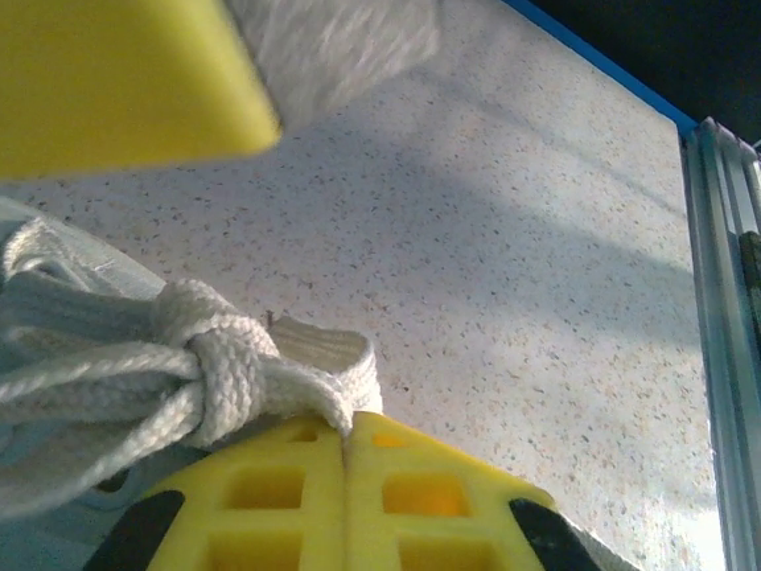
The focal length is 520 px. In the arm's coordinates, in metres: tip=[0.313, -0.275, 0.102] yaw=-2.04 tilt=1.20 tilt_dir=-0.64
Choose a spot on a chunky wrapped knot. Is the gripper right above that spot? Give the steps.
Chunky wrapped knot: pixel (222, 362)
Where the gripper would land: (228, 533)
Gap right in the picture ≈ -0.026 m
Gap up in the picture ≈ 0.005 m
Picture right, in the arm's axes = (cos(yaw), sin(yaw)) = (cos(-2.04), sin(-2.04)) = (-0.452, -0.892)
Picture up, in the arm's axes = (-sin(yaw), cos(yaw)) = (0.892, -0.452)
Move = gap right · picture right + gap up · picture up = -0.026 · (-0.452, -0.892) + 0.005 · (0.892, -0.452) = (0.016, 0.021) m
Target = tip + move = (0.313, -0.275) + (0.016, 0.021) = (0.329, -0.254) m
Distance to move = √(0.016² + 0.021²) = 0.026 m
Lined up (within 0.02 m)? 0.026 ≥ 0.02, so no
